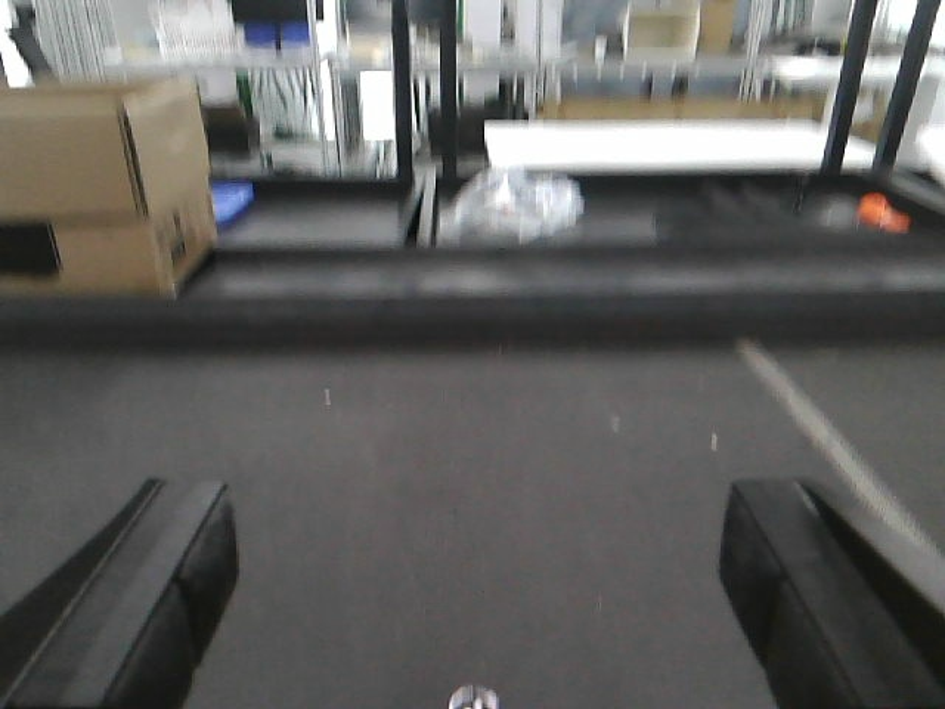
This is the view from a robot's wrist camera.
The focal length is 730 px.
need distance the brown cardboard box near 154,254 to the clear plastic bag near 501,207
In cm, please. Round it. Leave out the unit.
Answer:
79
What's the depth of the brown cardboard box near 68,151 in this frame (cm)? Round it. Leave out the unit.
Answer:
80
